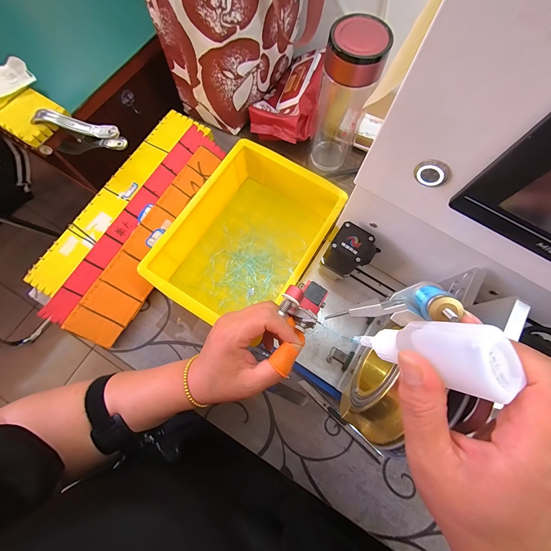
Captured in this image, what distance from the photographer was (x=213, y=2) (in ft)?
1.01

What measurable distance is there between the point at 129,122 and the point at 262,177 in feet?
0.98

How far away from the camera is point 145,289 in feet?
1.28

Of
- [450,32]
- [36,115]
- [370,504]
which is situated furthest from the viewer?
[36,115]

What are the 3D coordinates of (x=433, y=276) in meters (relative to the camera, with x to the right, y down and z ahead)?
(0.190, 0.001, 0.320)

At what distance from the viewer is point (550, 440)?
0.362 ft

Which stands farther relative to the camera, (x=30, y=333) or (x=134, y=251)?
(x=30, y=333)

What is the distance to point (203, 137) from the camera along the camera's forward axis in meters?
0.44

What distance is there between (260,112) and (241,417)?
46.8 centimetres

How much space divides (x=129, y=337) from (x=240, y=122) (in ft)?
1.30

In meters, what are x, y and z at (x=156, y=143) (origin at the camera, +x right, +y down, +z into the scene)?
(-0.204, -0.227, 0.458)

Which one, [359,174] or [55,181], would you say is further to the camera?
[55,181]

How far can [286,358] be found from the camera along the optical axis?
243 millimetres

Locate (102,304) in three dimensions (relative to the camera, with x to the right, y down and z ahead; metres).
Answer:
(-0.239, 0.040, 0.368)

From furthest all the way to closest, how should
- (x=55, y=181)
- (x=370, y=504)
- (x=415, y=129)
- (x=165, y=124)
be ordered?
1. (x=55, y=181)
2. (x=165, y=124)
3. (x=370, y=504)
4. (x=415, y=129)

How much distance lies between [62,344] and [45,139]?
1.07m

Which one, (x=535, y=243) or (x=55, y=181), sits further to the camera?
(x=55, y=181)

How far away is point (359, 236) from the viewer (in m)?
0.31

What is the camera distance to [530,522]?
11.7 centimetres

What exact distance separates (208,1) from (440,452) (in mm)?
473

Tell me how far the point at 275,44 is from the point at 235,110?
10.9 cm

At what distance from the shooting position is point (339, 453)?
1.135 ft

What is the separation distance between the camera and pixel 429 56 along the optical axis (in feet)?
0.42
